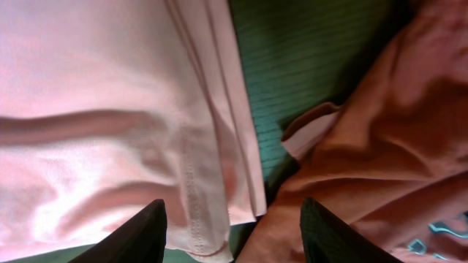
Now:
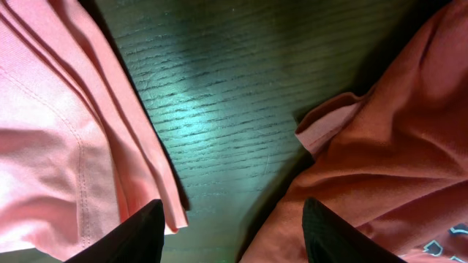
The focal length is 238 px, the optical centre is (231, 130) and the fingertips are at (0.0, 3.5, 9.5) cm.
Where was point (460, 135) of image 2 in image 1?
[427, 140]
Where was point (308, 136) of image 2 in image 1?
[293, 143]
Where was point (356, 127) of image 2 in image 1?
[336, 134]
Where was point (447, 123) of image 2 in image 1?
[416, 130]
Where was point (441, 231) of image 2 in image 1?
[418, 229]
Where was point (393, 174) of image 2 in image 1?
[371, 177]
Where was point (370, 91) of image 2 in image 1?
[347, 101]
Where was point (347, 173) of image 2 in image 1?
[330, 177]
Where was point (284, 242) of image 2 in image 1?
[275, 245]
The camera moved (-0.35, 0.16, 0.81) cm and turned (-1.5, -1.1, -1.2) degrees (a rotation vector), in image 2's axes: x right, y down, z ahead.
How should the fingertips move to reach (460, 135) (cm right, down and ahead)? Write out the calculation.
Match in image 1: (427, 140)
Lens distortion: small
With the camera's turn undone = (427, 140) rotated by (1.5, 1.1, 1.2) degrees = (434, 138)
Parallax in x = 434 - 460 = -26 px
Pixels from centre = 434 - 231 = 203 px
Depth = (focal length · move right - pixels from centre · move ahead) / parallax = (238 · (-0.35) - 203 · 0.81) / (-26) = (-83.3 - 164.43) / (-26) = -247.73 / (-26) = 9.5 cm
Right of the camera = (x - centre x) · depth / focal length = (460 - 231) · 9.5 / 238 = 9.1 cm
Down from the camera = (y - centre y) · depth / focal length = (135 - 130) · 9.5 / 238 = 0.2 cm
From the fingertips = (right, down, depth) - fingertips = (9.1, 0.2, 9.5) - (0.0, 3.5, 9.5) = (9.1, -3.3, 0.0) cm
Between the fingers? no
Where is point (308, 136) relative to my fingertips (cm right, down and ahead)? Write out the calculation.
Match in image 1: (293, 143)
Lens distortion: small, but the parallax is too slight for a reliable depth
Estimated depth ≈ 12.7 cm
Right of the camera = (x - centre x) · depth / focal length = (308 - 231) · 12.7 / 238 = 4.1 cm
Down from the camera = (y - centre y) · depth / focal length = (136 - 130) · 12.7 / 238 = 0.3 cm
From the fingertips = (right, down, depth) - fingertips = (4.1, 0.3, 12.7) - (0.0, 3.5, 9.5) = (4.1, -3.2, 3.2) cm
Between the fingers? no
